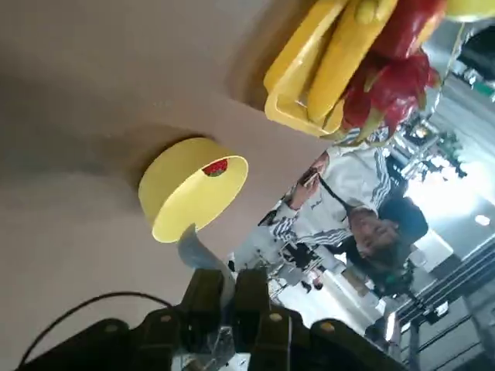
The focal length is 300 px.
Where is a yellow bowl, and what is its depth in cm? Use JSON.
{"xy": [186, 204], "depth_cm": 34.3}
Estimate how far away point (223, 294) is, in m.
0.124
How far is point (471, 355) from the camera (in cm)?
442.6
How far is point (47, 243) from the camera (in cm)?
26.4
